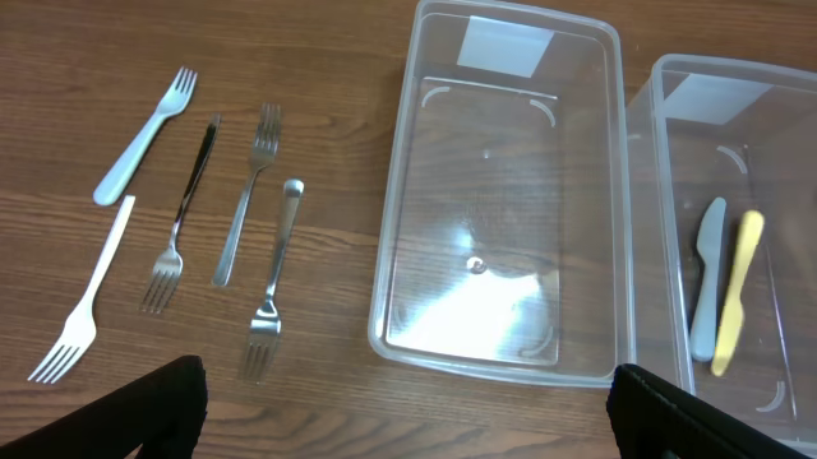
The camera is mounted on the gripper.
Input: On which side of the gripper does the yellow knife at (735,287) appear in the picture, right or left?
Output: right
Input: Straight-line check: does the light blue knife at (706,279) lie more than 0.3m from the fingertips? True or false?
Output: true
